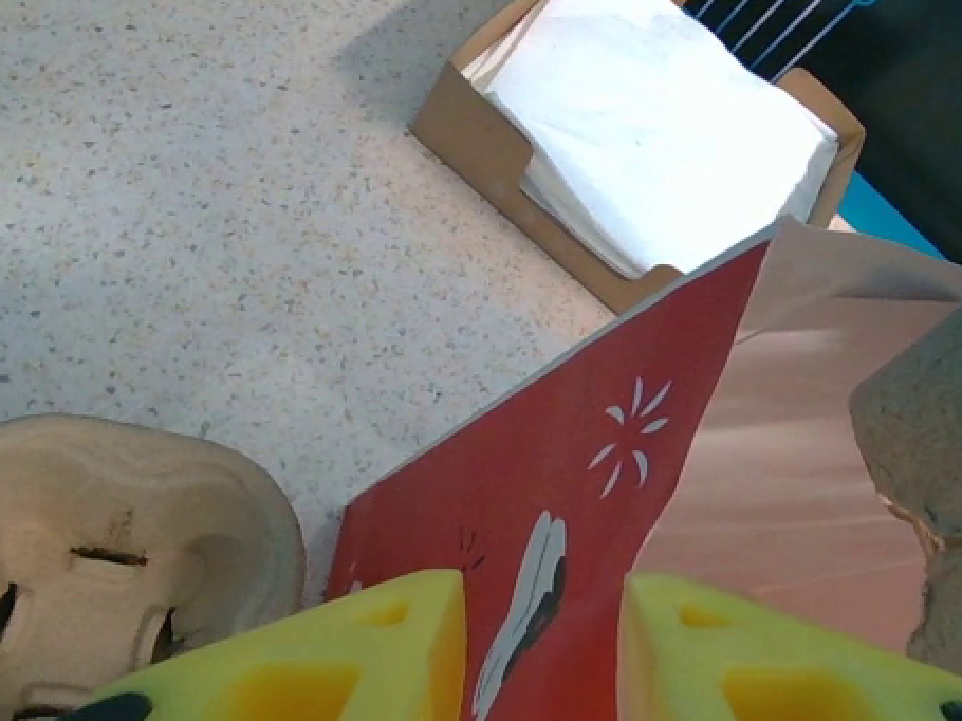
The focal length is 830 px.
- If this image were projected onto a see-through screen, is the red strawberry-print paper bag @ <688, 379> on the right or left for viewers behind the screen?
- left
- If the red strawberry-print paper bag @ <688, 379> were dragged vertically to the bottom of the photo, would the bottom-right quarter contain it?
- yes
